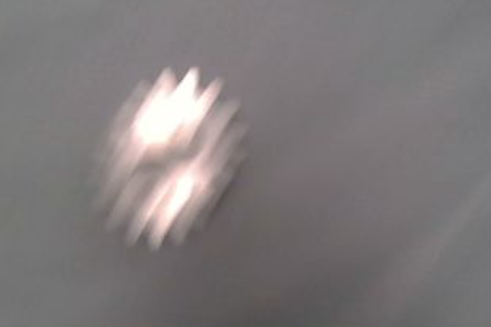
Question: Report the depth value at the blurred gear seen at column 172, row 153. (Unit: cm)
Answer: 21.5 centimetres, roughly.

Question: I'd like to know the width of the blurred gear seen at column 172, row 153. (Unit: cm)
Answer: Around 4.5 centimetres across.

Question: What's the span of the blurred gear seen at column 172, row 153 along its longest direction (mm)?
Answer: I make the blurred gear seen at column 172, row 153 about 63 millimetres.

